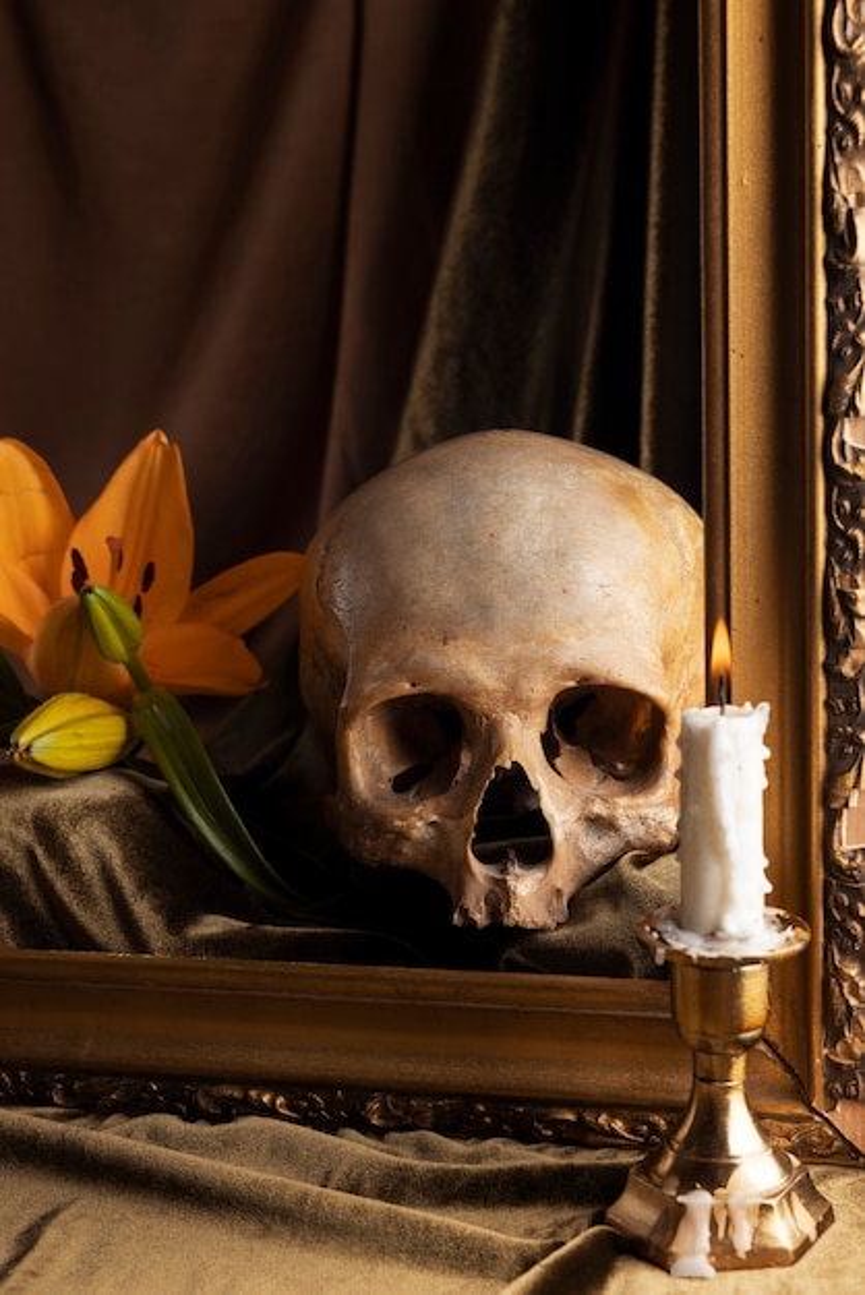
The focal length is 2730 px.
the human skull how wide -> 131mm.
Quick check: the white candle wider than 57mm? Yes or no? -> No.
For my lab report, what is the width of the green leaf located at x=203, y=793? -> 16mm.
